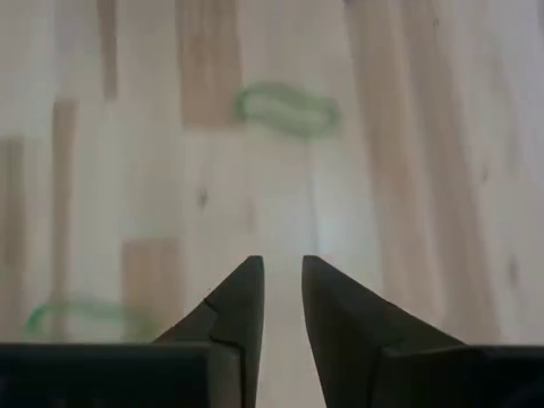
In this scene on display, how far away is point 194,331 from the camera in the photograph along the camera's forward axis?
62mm

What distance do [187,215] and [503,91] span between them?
273mm

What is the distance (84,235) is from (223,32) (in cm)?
17.9

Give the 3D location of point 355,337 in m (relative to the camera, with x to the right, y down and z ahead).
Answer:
(0.015, 0.024, 0.068)

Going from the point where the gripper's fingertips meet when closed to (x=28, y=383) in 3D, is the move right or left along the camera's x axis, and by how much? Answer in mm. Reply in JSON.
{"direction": "left", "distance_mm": 28}

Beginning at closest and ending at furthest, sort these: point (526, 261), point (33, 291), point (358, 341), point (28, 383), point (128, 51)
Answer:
point (28, 383), point (358, 341), point (33, 291), point (128, 51), point (526, 261)

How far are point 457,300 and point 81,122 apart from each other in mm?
293

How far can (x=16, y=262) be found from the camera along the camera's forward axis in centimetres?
22.2

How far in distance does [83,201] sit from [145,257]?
0.06 meters

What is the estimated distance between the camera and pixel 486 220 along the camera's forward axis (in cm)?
28.6

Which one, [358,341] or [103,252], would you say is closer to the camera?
[358,341]

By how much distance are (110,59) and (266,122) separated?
122mm

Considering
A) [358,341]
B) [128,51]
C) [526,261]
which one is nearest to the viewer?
[358,341]

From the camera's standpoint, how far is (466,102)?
0.30 meters

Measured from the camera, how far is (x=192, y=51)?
0.27m

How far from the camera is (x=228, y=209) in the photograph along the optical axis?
0.829 ft

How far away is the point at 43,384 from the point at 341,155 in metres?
0.26

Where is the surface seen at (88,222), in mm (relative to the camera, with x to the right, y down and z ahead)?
(-121, 12, 235)

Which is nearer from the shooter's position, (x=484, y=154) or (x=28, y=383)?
(x=28, y=383)

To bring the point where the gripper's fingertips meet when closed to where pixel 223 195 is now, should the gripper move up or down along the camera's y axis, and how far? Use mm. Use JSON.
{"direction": "up", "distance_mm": 25}

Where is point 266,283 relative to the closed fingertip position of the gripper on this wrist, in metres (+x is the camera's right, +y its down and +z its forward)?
(-0.007, 0.035, 0.138)

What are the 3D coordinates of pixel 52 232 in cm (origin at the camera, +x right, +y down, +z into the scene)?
(-14.3, 1.9, 22.9)

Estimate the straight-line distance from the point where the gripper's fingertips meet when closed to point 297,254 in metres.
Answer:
0.15

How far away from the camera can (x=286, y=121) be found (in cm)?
27.2

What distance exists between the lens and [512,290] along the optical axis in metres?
0.28

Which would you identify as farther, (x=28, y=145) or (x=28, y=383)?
(x=28, y=145)

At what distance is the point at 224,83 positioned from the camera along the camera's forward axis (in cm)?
26.9
